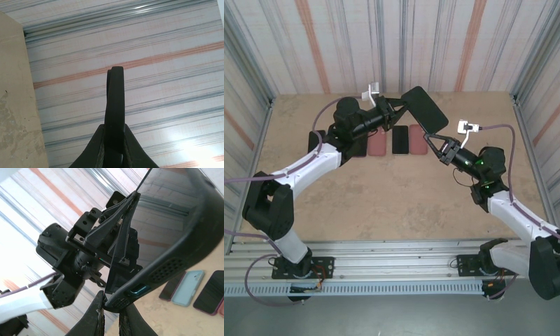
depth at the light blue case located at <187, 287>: 19.3 inches
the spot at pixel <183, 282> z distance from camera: 20.7 inches
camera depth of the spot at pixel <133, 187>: 29.1 inches
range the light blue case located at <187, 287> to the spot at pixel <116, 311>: 19.9 inches
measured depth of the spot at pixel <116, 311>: 3.0 inches
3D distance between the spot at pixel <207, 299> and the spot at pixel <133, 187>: 24.2 inches
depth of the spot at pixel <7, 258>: 27.4 inches
